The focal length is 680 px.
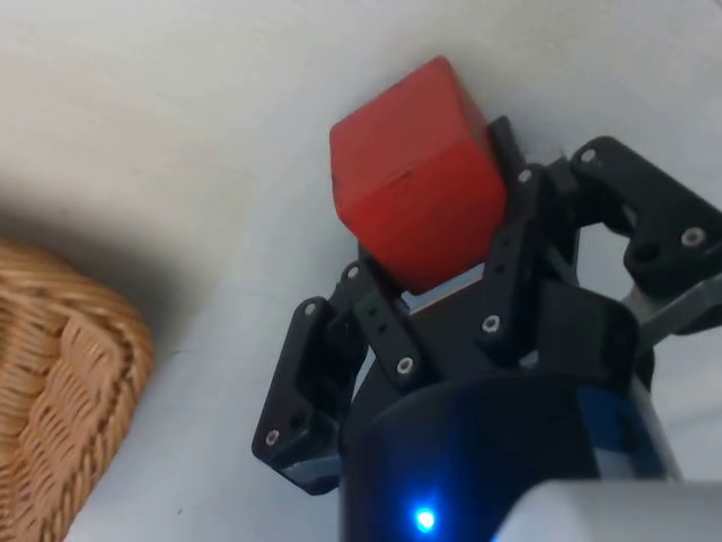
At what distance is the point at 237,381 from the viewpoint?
1.161 ft

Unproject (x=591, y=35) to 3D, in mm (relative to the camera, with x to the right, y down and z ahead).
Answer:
(88, -96, 268)

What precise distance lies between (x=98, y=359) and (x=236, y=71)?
12.5 centimetres

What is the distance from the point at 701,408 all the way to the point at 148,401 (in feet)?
1.048

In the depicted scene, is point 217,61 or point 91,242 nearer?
point 217,61

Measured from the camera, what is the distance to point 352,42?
0.257 m

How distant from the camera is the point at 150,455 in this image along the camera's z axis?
0.379m

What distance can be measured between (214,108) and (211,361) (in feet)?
0.438

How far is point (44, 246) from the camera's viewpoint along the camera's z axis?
0.291m

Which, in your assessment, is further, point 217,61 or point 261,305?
point 261,305

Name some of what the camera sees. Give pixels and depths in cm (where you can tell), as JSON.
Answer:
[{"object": "cube", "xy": [416, 188]}, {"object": "basket", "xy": [56, 374], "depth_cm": 31.0}]

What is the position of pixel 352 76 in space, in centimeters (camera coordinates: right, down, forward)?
(-0.4, -7.9, 26.4)

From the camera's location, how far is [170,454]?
38.0 centimetres

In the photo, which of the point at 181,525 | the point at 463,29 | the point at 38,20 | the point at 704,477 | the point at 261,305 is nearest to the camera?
the point at 38,20

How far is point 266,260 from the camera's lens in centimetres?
31.1

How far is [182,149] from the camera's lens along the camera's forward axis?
27.4 centimetres

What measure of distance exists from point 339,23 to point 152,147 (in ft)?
0.285

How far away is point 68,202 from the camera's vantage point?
281 millimetres
